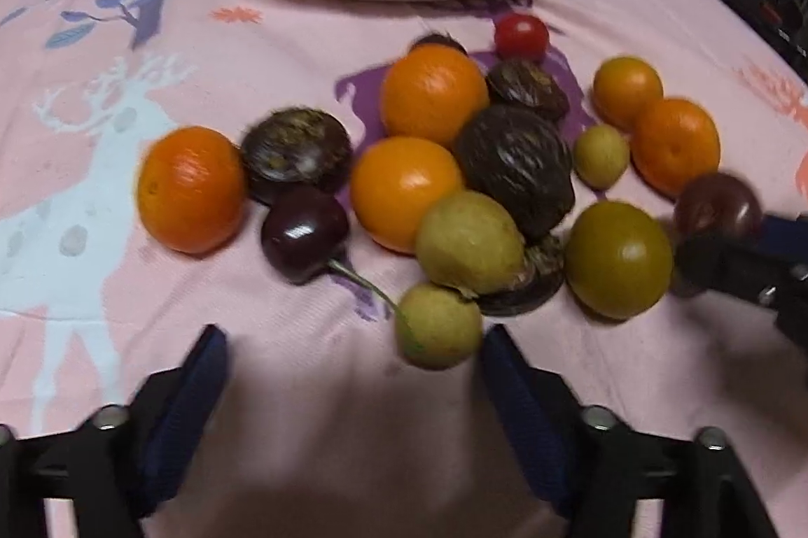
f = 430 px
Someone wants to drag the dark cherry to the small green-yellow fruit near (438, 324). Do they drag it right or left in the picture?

Right.

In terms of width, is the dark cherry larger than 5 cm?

No.

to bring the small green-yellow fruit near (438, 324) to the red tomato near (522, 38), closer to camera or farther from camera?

Farther.

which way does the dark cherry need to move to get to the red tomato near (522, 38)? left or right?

Right.

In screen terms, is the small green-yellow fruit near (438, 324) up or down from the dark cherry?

Down.

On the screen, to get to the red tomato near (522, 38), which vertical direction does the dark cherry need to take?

Up.

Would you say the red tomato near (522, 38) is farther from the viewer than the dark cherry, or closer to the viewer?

Farther.

